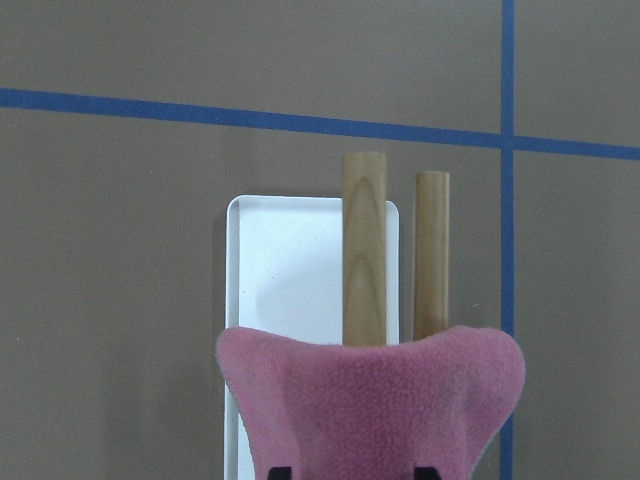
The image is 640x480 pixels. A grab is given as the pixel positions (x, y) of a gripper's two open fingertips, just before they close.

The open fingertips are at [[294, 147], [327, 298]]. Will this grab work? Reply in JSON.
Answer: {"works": false, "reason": "misses"}

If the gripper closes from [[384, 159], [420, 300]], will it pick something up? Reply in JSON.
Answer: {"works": true}

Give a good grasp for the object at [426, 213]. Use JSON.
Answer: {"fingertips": [[345, 220], [460, 237]]}

